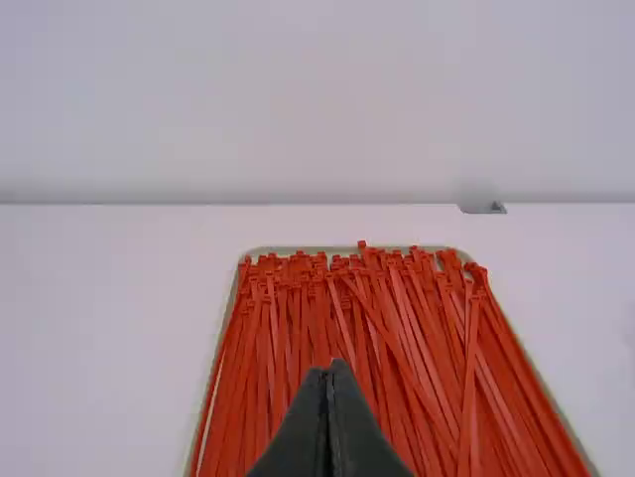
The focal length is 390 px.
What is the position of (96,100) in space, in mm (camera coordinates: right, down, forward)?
(-297, -183, 497)

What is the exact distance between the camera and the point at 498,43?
1.597 ft

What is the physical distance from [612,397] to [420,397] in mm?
160

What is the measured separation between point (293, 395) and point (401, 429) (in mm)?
81

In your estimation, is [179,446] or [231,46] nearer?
[179,446]

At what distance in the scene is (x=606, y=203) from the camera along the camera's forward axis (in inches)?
22.97

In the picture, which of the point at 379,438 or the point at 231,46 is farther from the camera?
the point at 231,46

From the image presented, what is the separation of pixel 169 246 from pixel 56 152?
236 millimetres

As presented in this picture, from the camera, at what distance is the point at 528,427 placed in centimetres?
26.8

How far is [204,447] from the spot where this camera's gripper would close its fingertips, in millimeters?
210

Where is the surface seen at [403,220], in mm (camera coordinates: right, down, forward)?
(105, -30, 527)

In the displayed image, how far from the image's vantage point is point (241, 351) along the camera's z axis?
0.322m

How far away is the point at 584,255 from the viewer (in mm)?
466

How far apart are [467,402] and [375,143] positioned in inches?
14.66

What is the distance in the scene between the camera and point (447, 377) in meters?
0.297

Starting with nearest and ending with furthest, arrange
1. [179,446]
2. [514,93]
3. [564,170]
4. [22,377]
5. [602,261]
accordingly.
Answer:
[179,446] < [22,377] < [602,261] < [514,93] < [564,170]

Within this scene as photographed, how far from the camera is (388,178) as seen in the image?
1.886 ft

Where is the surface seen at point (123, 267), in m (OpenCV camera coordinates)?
(-0.224, 0.028, 0.426)

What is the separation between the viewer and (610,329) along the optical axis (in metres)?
0.365

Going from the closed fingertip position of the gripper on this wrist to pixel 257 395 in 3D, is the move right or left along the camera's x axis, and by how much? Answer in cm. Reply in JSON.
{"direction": "left", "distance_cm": 5.2}

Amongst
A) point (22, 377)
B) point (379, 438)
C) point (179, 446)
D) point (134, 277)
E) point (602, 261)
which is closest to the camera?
point (379, 438)

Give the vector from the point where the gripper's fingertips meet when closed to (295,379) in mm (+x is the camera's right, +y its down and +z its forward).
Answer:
(-24, 70, 202)

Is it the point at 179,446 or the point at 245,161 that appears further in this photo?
the point at 245,161

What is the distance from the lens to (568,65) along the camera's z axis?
0.504m

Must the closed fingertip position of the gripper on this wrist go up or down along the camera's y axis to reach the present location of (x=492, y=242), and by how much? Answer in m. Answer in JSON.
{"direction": "up", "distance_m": 0.034}

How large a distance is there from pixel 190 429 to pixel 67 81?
45.8 cm

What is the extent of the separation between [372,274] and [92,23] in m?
0.437
